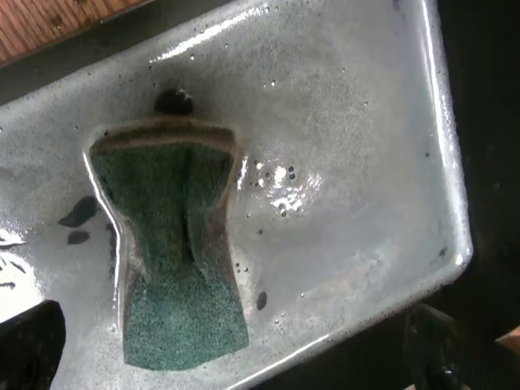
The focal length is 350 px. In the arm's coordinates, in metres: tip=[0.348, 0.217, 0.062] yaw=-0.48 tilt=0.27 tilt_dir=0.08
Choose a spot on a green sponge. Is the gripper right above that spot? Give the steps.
Green sponge: at (174, 248)
Where the gripper would land: (200, 230)
Error right in the image ~ -0.013 m
Error up in the image ~ 0.001 m
Image right, in the arm's axes = (cos(yaw), sin(yaw)) = (cos(-0.48), sin(-0.48)) = (0.887, -0.462)
Image up, in the arm's axes = (-sin(yaw), cos(yaw)) = (0.462, 0.887)
Move = error right * image right + error up * image up = -0.013 * (0.887, -0.462) + 0.001 * (0.462, 0.887) = (-0.011, 0.007) m
Goal = tip + move = (0.348, 0.217) + (-0.011, 0.007) = (0.337, 0.224) m
Length of the move = sqrt((-0.011)**2 + 0.007**2) = 0.013 m
Lined up (within 0.02 m)? 0.013 < 0.02, so yes
